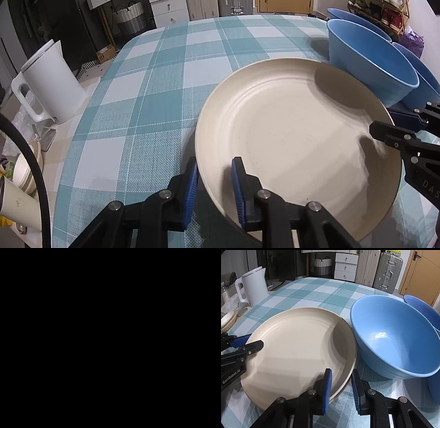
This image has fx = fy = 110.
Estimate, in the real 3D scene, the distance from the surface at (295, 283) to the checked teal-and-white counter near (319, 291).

0.193m

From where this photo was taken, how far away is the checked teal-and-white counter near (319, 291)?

0.390m

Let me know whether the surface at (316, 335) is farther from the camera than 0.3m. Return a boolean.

false

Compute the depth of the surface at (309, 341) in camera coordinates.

0.192m

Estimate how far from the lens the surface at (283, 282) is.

1.952m

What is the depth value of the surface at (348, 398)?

0.149m

